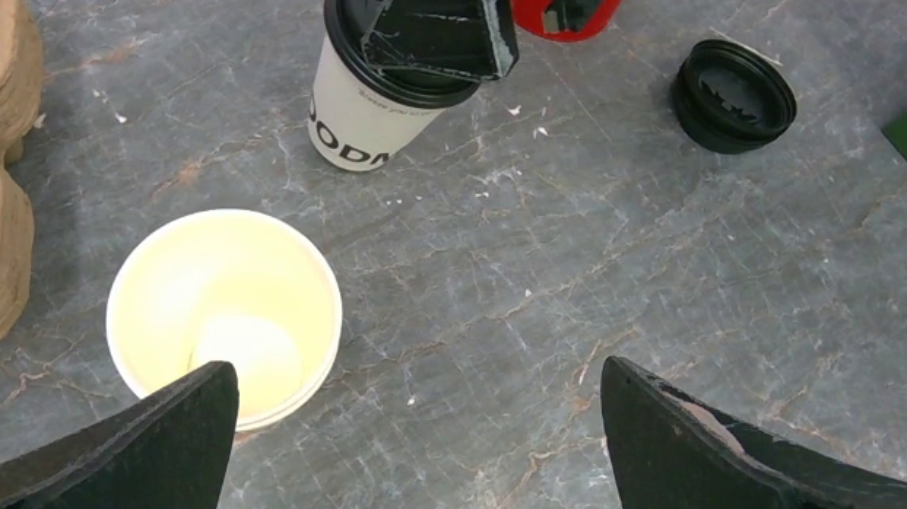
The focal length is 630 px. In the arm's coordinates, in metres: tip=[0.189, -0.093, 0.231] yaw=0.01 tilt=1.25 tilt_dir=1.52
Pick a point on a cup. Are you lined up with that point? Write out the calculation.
Cup: pixel (222, 293)
Going straight down, the gripper lands at: (347, 469)
Offset right in the picture ≈ -0.067 m
Offset up in the picture ≈ 0.073 m
Picture right, in the arm's axes = (cos(yaw), sin(yaw)) = (cos(0.01), sin(0.01)) = (1.000, 0.010)
Picture up, in the arm's axes = (-sin(yaw), cos(yaw)) = (-0.010, 1.000)
Move = offset right × picture right + offset up × picture up = -0.067 × (1.000, 0.010) + 0.073 × (-0.010, 1.000) = (-0.068, 0.072) m
New position = tip + move = (0.189, -0.093) + (-0.068, 0.072) = (0.121, -0.021) m
Distance to move = √((-0.068)² + 0.072²) = 0.099 m
Lined up (within 0.02 m)? 0.099 ≥ 0.02, so no
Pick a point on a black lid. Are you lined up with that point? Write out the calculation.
Black lid: pixel (735, 104)
Going straight down, the gripper lands at: (347, 469)
Offset right in the picture ≈ 0.285 m
Offset up in the picture ≈ 0.272 m
Picture right, in the arm's axes = (cos(yaw), sin(yaw)) = (cos(0.01), sin(0.01)) = (1.000, 0.010)
Picture up, in the arm's axes = (-sin(yaw), cos(yaw)) = (-0.010, 1.000)
Move = offset right × picture right + offset up × picture up = 0.285 × (1.000, 0.010) + 0.272 × (-0.010, 1.000) = (0.282, 0.275) m
New position = tip + move = (0.189, -0.093) + (0.282, 0.275) = (0.471, 0.182) m
Distance to move = √(0.282² + 0.275²) = 0.394 m
Lined up (within 0.02 m)? 0.394 ≥ 0.02, so no
